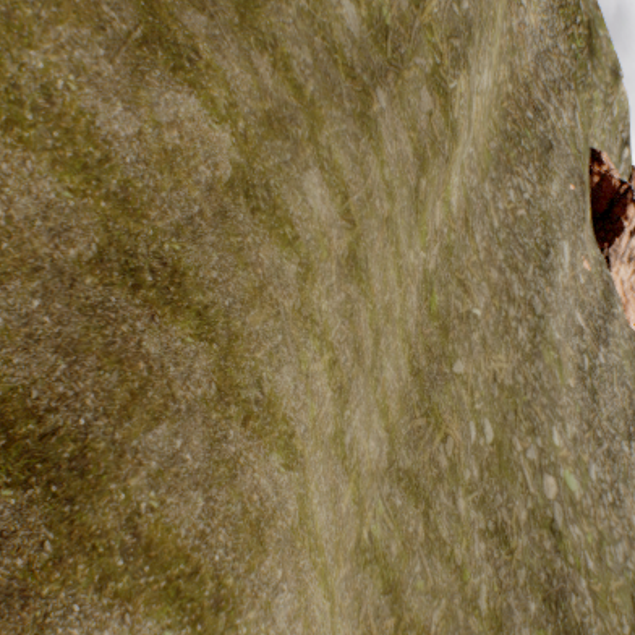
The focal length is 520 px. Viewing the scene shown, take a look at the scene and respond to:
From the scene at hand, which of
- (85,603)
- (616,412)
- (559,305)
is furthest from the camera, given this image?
(616,412)

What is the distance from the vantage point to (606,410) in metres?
33.5

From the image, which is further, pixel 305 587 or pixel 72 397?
pixel 305 587

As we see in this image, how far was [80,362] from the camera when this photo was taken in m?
8.48

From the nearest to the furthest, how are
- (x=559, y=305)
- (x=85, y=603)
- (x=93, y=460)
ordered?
(x=85, y=603) → (x=93, y=460) → (x=559, y=305)

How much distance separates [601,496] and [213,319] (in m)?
28.3

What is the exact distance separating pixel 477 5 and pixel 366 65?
37.7ft

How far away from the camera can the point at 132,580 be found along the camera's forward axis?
7742mm

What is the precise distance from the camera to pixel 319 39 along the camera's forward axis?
15695 mm

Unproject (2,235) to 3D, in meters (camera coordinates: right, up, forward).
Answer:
(-4.57, 1.19, 8.48)

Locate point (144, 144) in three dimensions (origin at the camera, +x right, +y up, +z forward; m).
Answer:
(-3.07, 3.15, 10.21)

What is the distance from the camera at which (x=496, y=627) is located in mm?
18412

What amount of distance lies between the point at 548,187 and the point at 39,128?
34.5 m

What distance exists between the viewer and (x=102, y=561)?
7.62 metres

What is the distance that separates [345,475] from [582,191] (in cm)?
3935

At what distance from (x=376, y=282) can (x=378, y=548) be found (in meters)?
7.93

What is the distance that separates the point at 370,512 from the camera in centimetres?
1494

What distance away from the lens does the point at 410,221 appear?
752 inches

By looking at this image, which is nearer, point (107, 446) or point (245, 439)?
point (107, 446)

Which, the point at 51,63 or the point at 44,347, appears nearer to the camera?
the point at 44,347

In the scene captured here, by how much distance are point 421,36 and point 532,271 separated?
617 inches

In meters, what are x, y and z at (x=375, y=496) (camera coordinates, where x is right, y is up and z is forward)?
(1.81, -5.43, 15.36)

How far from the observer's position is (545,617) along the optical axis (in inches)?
807
